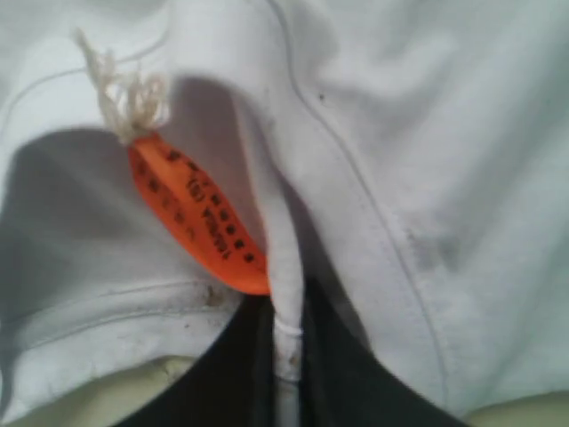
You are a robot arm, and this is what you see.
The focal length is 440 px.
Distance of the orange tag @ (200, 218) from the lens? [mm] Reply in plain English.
Looking through the camera, the orange tag @ (200, 218) is about 101 millimetres away.
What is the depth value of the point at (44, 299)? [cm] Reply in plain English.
The z-distance from the camera to the point at (44, 299) is 12.2 centimetres.
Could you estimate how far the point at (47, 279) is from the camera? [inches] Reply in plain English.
The estimated depth of the point at (47, 279) from the camera is 4.8 inches.
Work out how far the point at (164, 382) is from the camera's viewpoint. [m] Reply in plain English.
The camera sees the point at (164, 382) at a depth of 0.127 metres.
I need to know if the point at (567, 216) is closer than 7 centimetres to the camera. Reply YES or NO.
NO
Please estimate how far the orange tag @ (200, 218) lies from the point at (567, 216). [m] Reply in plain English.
Measured in 3D, the distance from the orange tag @ (200, 218) to the point at (567, 216) is 0.092 metres.
